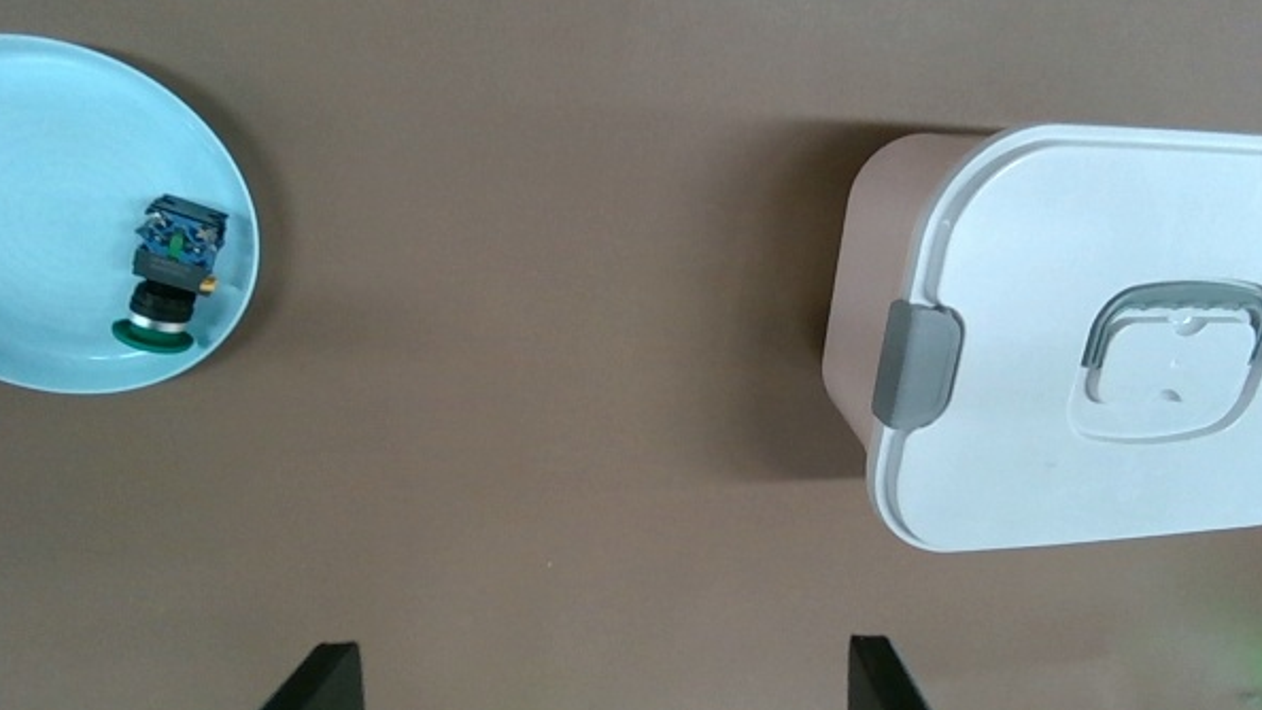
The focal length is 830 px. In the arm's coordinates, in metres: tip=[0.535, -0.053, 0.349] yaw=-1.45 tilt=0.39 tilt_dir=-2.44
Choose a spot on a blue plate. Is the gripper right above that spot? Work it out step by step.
Blue plate: pixel (83, 141)
Going straight down, the gripper lands at: (510, 216)
Offset right in the image ≈ -0.209 m
Offset up in the image ≈ 0.056 m
Image right, in the arm's axes = (cos(yaw), sin(yaw)) = (cos(-1.45), sin(-1.45)) = (0.121, -0.993)
Image up, in the arm's axes = (-sin(yaw), cos(yaw)) = (0.993, 0.121)
Move = offset right × image right + offset up × image up = -0.209 × (0.121, -0.993) + 0.056 × (0.993, 0.121) = (0.030, 0.214) m
Goal = tip + move = (0.535, -0.053) + (0.030, 0.214) = (0.565, 0.161) m
Length of the move = √(0.030² + 0.214²) = 0.216 m
Lined up (within 0.02 m)? 0.216 ≥ 0.02, so no
